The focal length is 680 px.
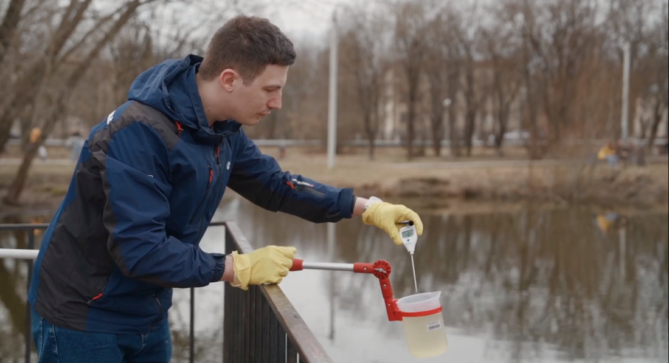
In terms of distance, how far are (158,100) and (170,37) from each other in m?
12.7

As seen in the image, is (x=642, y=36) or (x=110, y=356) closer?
(x=110, y=356)

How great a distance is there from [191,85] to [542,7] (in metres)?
28.6

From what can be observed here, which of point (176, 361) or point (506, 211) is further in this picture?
point (506, 211)

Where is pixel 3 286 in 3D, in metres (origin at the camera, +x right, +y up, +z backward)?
(-3.84, -1.22, -7.95)

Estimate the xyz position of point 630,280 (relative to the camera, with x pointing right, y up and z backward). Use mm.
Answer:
(3993, -1331, -9219)

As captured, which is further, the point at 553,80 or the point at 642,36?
the point at 553,80

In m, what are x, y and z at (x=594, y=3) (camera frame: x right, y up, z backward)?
(9.93, 6.80, -26.16)

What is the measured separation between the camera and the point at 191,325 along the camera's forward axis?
3.51 m

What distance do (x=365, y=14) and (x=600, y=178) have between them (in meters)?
8.82

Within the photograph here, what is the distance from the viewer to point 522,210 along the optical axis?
17.0 metres

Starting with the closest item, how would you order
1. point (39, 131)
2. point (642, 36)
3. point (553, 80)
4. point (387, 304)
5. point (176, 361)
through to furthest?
1. point (387, 304)
2. point (176, 361)
3. point (39, 131)
4. point (642, 36)
5. point (553, 80)

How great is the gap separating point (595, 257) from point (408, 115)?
79.8ft

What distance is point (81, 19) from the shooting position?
12289mm

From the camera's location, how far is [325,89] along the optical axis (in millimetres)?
37875

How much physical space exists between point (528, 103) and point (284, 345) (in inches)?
1164

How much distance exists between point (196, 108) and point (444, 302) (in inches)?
253

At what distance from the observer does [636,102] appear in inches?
838

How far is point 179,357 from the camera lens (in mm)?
5773

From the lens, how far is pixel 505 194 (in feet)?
62.5

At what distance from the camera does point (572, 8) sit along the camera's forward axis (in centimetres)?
2680

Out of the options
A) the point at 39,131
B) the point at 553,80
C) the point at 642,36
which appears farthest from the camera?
the point at 553,80

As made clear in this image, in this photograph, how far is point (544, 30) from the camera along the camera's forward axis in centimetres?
2897
